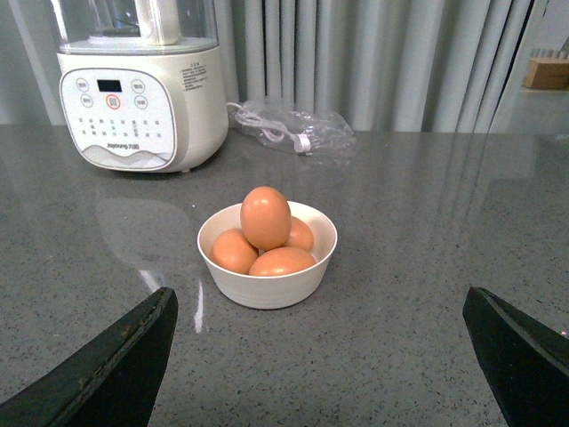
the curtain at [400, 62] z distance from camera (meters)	0.661
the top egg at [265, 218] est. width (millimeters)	41
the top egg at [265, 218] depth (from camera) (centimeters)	27.8
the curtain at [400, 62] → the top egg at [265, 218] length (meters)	0.534
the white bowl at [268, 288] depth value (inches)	10.3
